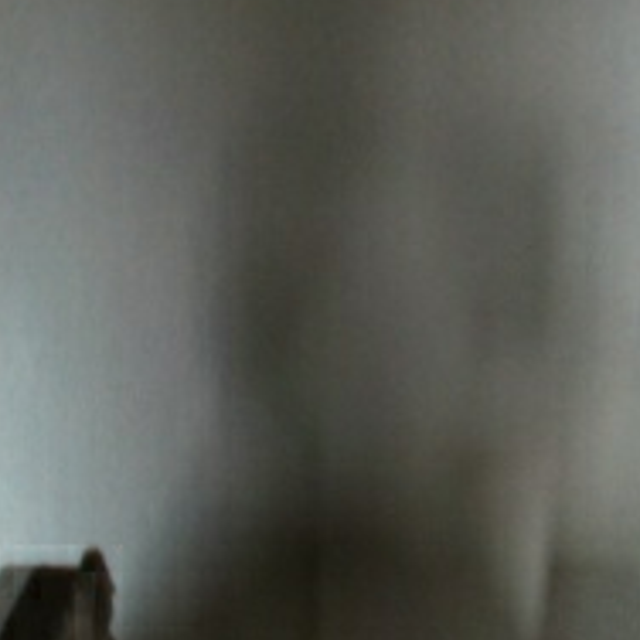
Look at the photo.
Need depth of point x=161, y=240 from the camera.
about 4.2 inches
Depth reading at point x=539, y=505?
about 4.5 inches
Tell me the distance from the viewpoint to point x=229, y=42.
about 3.9 inches
